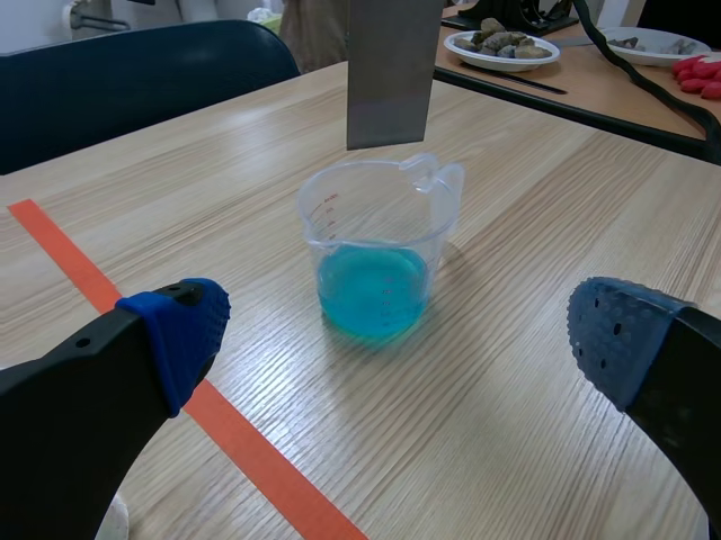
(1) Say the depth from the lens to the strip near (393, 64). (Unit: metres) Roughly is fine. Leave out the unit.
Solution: 0.20
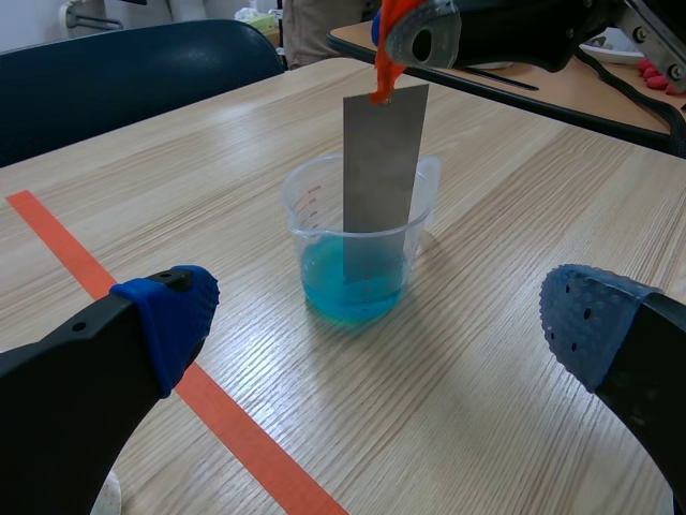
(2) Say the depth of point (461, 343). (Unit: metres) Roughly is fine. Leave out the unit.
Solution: 0.28
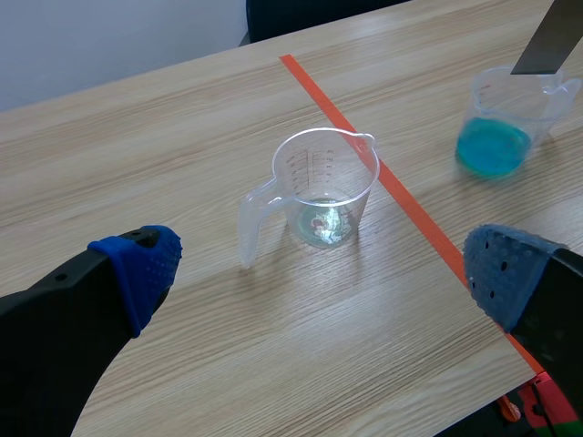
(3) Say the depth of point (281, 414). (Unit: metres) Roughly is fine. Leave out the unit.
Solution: 0.28
